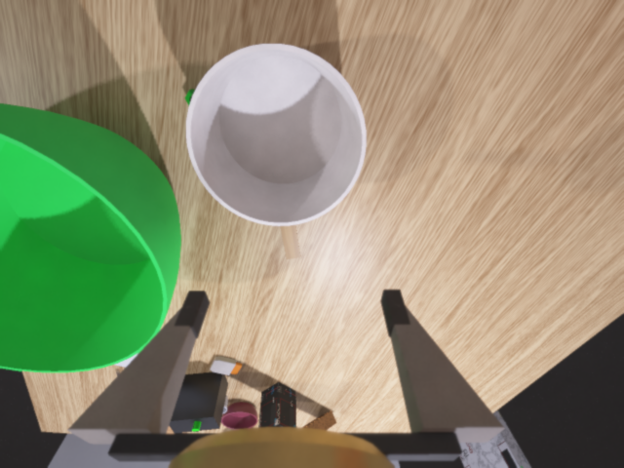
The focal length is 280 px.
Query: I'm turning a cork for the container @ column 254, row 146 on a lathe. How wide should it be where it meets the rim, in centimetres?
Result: 13 cm
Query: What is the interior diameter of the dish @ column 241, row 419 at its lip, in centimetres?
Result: 7 cm
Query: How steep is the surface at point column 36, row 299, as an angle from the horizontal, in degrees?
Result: 75 degrees
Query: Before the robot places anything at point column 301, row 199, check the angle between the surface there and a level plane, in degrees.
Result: 88 degrees
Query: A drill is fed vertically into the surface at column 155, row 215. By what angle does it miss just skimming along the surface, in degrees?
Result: 9 degrees
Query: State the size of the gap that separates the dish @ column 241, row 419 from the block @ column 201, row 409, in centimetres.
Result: 6 cm
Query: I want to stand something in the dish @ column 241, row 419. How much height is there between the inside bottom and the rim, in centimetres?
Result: 2 cm
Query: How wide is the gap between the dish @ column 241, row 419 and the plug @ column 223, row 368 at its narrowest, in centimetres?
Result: 10 cm
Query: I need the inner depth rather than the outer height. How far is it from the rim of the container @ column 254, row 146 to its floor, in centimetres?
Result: 8 cm
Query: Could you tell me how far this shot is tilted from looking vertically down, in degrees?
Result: 33 degrees
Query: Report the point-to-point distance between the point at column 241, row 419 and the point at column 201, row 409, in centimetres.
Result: 18 cm
